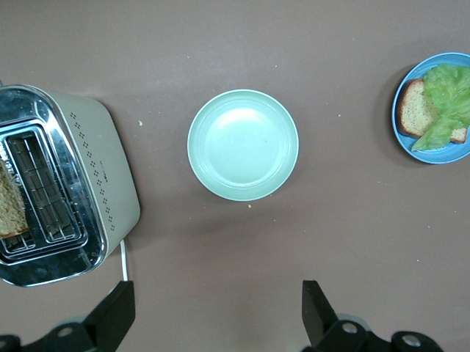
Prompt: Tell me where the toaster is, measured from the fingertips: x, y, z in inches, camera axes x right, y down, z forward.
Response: (-7.9, -3.6, 6.9)

